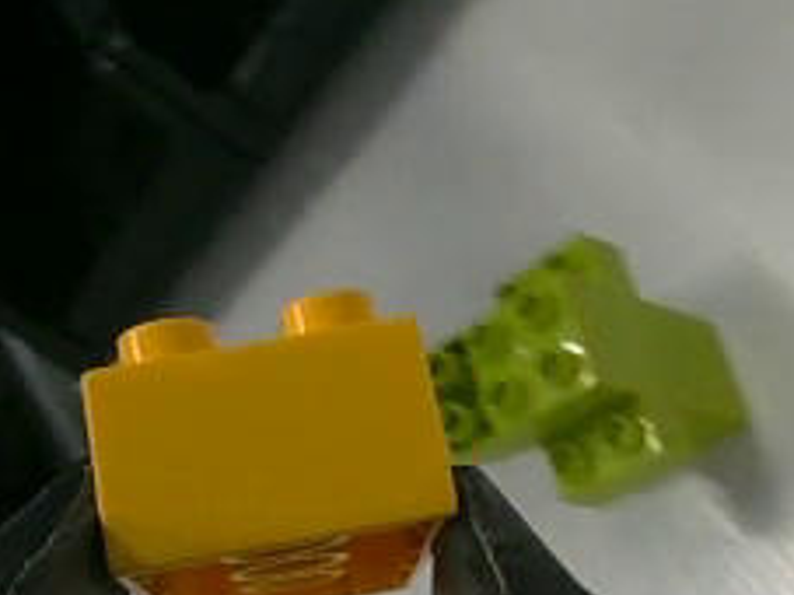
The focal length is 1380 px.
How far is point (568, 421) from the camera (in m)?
0.340
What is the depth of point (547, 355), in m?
0.332
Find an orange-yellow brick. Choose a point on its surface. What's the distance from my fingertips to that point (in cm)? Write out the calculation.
Where the fingertips would meet: pixel (281, 489), depth ~ 14.9 cm
Orange-yellow brick: pixel (264, 449), depth ~ 12.1 cm
Forward = object depth - fingertip depth = 12.1 - 14.9 = -2.8 cm
Right of the fingertips ~ -0.1 cm
Down from the fingertips ~ -0.7 cm
Total distance = sqrt(forward**2 + right**2 + down**2) = sqrt((-2.8)**2 + (-0.1)**2 + (-0.7)**2) = 2.9 cm
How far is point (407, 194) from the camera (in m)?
0.487
